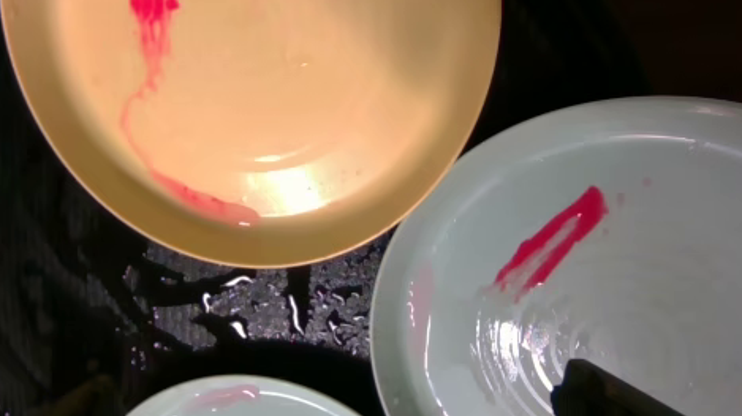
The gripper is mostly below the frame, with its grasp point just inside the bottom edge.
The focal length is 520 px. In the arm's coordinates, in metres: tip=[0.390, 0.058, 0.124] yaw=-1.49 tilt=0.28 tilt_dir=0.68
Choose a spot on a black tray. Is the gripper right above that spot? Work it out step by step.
Black tray: at (37, 298)
Where the gripper would land: (377, 244)
Error right in the image ≈ -0.172 m
Error up in the image ≈ -0.037 m
Image right, in the arm's axes = (cos(yaw), sin(yaw)) = (cos(-1.49), sin(-1.49)) = (0.081, -0.997)
Image up, in the arm's axes = (-sin(yaw), cos(yaw)) = (0.997, 0.081)
Move = error right × image right + error up × image up = -0.172 × (0.081, -0.997) + (-0.037) × (0.997, 0.081) = (-0.051, 0.168) m
Goal = tip + move = (0.390, 0.058) + (-0.051, 0.168) = (0.339, 0.226) m
Distance to move = √((-0.051)² + 0.168²) = 0.176 m
Lined up (within 0.02 m)? 0.176 ≥ 0.02, so no
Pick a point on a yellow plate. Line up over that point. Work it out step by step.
Yellow plate: at (255, 73)
Where the gripper would land: (377, 244)
Error right in the image ≈ -0.048 m
Error up in the image ≈ 0.071 m
Image right, in the arm's axes = (cos(yaw), sin(yaw)) = (cos(-1.49), sin(-1.49)) = (0.081, -0.997)
Image up, in the arm's axes = (-sin(yaw), cos(yaw)) = (0.997, 0.081)
Move = error right × image right + error up × image up = -0.048 × (0.081, -0.997) + 0.071 × (0.997, 0.081) = (0.067, 0.054) m
Goal = tip + move = (0.390, 0.058) + (0.067, 0.054) = (0.457, 0.112) m
Distance to move = √(0.067² + 0.054²) = 0.086 m
Lined up before the move (within 0.02 m)? 0.086 ≥ 0.02, so no
